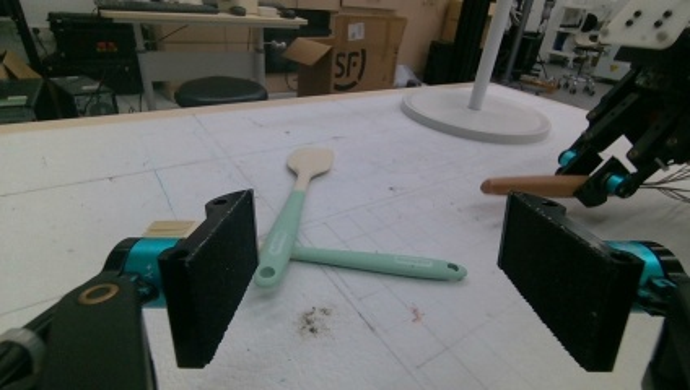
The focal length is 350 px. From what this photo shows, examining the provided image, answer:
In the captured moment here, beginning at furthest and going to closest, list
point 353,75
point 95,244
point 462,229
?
point 353,75 > point 462,229 > point 95,244

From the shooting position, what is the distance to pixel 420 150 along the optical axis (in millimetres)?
389

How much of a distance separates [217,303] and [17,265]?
19.6 centimetres

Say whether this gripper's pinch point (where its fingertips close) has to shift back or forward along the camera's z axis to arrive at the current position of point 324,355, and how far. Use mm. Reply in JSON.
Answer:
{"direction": "forward", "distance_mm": 53}

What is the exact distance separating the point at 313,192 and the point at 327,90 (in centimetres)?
160.8

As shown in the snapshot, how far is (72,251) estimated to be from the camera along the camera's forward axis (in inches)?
8.30

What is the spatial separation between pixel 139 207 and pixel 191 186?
4.2 centimetres

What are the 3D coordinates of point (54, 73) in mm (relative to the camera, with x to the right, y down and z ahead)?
(-1842, -765, 2219)

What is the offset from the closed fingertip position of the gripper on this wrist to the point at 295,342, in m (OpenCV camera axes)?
(-0.034, 0.064, 0.058)

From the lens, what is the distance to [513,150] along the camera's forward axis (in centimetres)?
41.3

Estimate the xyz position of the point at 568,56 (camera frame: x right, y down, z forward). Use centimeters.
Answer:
(266.4, -165.2, 417.3)

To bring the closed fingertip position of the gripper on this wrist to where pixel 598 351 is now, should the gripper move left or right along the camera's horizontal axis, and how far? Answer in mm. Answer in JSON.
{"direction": "right", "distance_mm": 40}

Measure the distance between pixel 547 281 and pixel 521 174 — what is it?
30.7cm

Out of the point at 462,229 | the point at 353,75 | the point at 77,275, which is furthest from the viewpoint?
the point at 353,75

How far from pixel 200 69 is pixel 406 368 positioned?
202.4 centimetres

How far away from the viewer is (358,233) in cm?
25.0

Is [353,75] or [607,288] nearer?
[607,288]

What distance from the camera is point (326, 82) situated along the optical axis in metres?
1.804

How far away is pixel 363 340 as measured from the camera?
17.5cm

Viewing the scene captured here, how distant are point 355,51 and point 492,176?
5.336ft

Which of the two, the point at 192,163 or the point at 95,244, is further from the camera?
the point at 192,163

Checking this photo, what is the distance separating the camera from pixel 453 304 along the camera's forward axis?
200 mm

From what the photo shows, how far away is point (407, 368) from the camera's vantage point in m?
0.164

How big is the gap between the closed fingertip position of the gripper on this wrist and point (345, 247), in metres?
0.125

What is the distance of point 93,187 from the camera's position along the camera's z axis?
0.890 feet

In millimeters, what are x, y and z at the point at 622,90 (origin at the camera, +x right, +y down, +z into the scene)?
(226, -85, 285)

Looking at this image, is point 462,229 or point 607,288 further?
point 462,229
